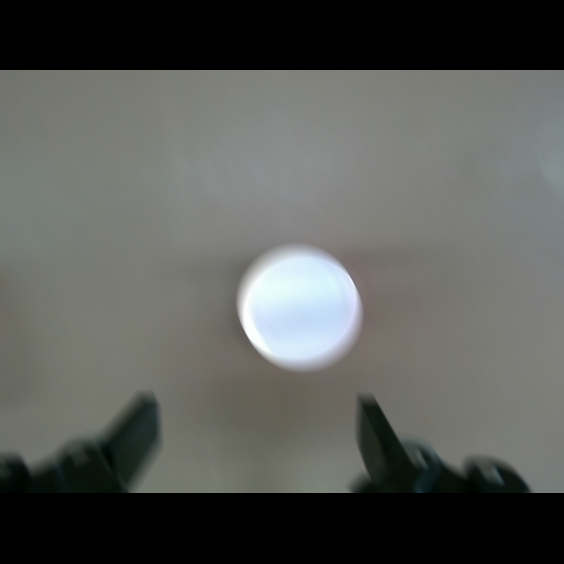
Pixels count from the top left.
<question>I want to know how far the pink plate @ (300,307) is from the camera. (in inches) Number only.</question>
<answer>21.3</answer>
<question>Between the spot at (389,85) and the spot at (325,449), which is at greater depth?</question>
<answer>spot at (325,449)</answer>
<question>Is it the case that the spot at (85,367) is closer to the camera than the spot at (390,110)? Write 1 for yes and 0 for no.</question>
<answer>0</answer>
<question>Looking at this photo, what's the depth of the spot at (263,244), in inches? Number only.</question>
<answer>20.7</answer>
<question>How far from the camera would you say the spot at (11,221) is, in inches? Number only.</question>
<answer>20.5</answer>
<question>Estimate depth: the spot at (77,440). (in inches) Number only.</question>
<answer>23.5</answer>
